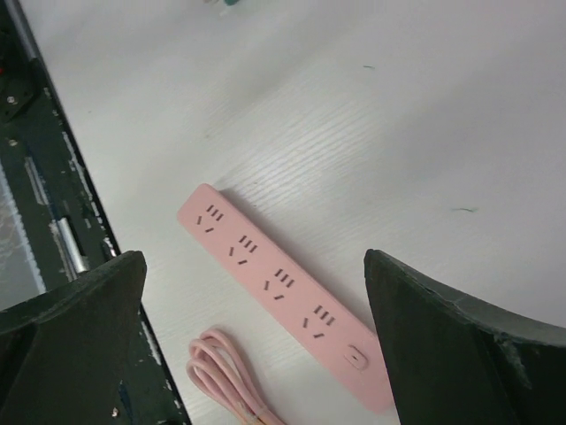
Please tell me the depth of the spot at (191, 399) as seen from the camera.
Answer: 14.3 inches
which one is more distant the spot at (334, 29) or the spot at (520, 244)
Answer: The spot at (334, 29)
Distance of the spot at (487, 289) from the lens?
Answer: 11.2 inches
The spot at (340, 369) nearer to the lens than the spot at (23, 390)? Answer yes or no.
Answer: No
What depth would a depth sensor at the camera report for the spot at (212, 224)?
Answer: 13.0 inches
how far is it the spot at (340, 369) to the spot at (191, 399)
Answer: 6.5 inches
